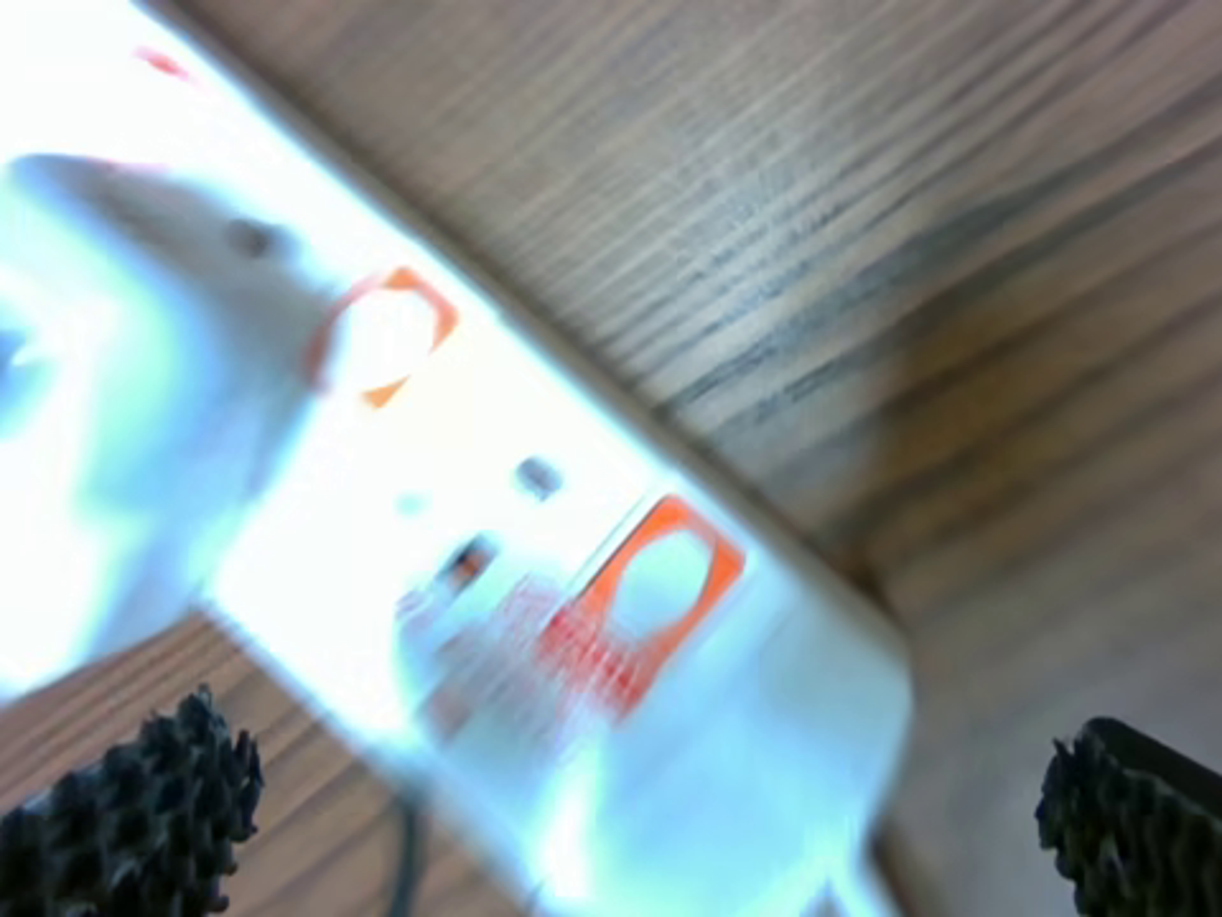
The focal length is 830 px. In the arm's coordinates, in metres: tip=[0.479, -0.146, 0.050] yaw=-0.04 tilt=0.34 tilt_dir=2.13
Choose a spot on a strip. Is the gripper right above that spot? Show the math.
Strip: pixel (500, 561)
Spot straight below the gripper: (705, 668)
Error right in the picture ≈ -0.031 m
Error up in the picture ≈ 0.015 m
Picture right, in the arm's axes = (cos(yaw), sin(yaw)) = (cos(-0.04), sin(-0.04)) = (0.999, -0.040)
Picture up, in the arm's axes = (-sin(yaw), cos(yaw)) = (0.040, 0.999)
Move = error right × picture right + error up × picture up = -0.031 × (0.999, -0.040) + 0.015 × (0.040, 0.999) = (-0.030, 0.016) m
Target = tip + move = (0.479, -0.146) + (-0.030, 0.016) = (0.449, -0.130) m
Length of the move = √((-0.030)² + 0.016²) = 0.034 m
Lined up (within 0.02 m)? 0.034 ≥ 0.02, so no
